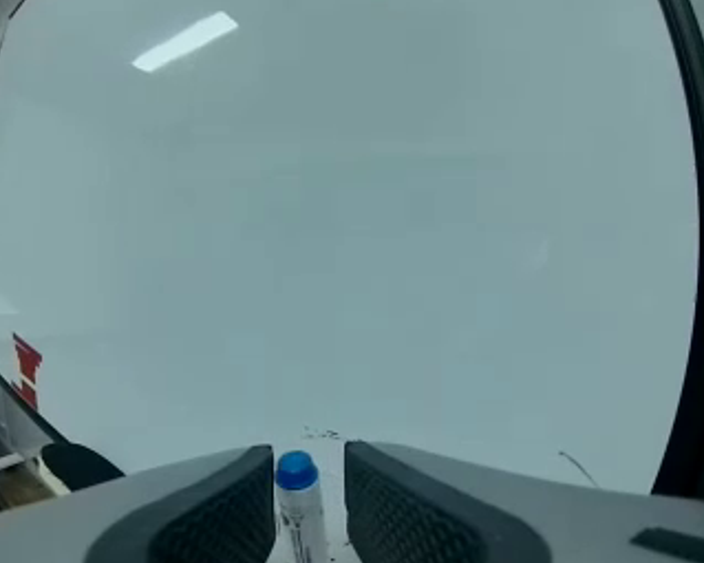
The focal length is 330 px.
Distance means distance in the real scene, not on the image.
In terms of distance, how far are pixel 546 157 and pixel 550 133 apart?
1.2 cm

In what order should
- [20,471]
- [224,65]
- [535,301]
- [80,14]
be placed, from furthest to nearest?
[20,471], [80,14], [224,65], [535,301]

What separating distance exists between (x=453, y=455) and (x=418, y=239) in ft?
0.359

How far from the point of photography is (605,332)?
0.134 m

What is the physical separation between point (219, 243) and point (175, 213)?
5.1 centimetres

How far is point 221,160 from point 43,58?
49.4cm

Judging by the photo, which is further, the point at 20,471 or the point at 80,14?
the point at 20,471

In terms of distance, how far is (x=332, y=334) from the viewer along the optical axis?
0.177 m

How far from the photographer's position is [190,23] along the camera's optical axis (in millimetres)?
214

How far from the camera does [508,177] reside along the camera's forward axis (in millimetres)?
148

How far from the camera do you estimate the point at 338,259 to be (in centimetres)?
17.6

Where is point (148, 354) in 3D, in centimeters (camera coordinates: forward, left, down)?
(22.8, 15.9, 5.8)

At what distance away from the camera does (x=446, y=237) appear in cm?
15.7

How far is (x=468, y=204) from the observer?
0.154 metres

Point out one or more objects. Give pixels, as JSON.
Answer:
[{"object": "marker", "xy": [303, 548]}]

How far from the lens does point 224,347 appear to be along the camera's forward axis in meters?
0.202

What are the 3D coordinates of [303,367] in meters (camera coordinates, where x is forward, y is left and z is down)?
(0.183, 0.027, 0.049)

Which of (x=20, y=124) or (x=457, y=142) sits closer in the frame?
(x=457, y=142)
